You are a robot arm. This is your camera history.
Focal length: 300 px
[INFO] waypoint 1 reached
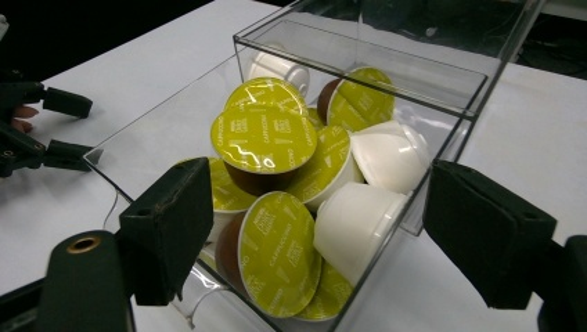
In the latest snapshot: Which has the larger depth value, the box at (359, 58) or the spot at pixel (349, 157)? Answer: The box at (359, 58)
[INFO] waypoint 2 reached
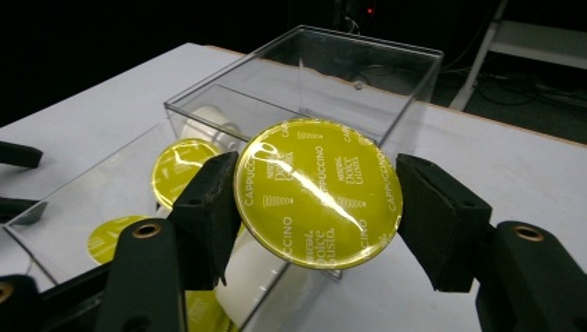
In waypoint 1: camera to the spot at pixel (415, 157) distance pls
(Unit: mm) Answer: 154 millimetres
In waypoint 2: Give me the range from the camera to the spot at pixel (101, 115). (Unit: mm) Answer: 416 millimetres
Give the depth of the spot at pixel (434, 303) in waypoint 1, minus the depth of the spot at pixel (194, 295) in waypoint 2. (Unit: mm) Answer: 38 millimetres
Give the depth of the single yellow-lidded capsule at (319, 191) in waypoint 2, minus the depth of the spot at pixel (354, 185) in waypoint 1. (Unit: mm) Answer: -50 millimetres
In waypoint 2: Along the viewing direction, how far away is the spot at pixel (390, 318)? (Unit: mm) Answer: 213 millimetres
